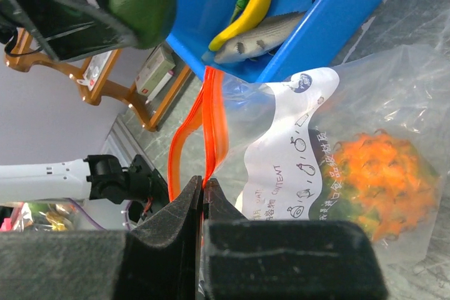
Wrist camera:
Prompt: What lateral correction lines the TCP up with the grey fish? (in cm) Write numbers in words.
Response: Right seven centimetres.

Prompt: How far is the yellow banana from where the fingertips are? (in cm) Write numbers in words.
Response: Forty-one centimetres.

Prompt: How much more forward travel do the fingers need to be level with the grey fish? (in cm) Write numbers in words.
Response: Thirty-four centimetres.

